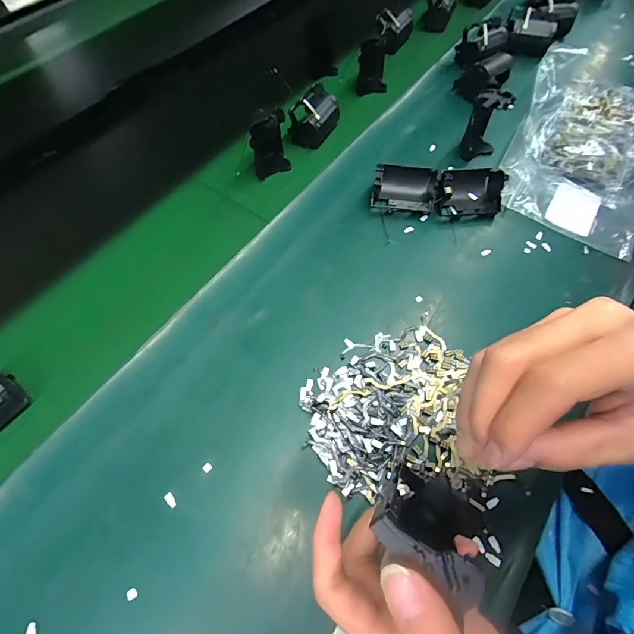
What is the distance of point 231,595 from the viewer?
0.879 ft

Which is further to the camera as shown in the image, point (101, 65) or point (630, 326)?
point (101, 65)

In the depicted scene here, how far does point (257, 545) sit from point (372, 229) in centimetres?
32.4

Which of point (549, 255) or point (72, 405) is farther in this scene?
point (72, 405)

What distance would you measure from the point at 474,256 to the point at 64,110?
3.062 ft

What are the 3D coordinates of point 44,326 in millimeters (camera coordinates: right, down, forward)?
(-383, 13, 521)

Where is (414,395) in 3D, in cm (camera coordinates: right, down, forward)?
(8.8, 7.0, 33.4)

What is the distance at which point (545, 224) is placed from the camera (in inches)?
16.75

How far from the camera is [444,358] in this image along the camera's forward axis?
351 mm

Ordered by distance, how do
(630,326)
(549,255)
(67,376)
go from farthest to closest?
(67,376) → (549,255) → (630,326)

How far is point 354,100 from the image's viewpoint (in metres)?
0.553

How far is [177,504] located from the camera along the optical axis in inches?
11.54

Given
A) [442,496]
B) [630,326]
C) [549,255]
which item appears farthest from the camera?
[549,255]

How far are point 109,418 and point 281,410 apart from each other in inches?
5.64

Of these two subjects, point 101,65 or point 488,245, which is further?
point 101,65

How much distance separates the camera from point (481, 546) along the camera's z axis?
284 millimetres

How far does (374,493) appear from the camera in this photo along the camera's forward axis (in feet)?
0.974

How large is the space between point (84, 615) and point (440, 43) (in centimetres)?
84.5

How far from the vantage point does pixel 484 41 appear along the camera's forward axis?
53.1 cm

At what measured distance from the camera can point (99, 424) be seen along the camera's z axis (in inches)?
12.10

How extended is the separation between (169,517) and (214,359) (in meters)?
0.128

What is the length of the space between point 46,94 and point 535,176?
3.159 ft

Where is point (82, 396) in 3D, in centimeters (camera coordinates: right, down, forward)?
(-33.9, 11.6, 53.8)
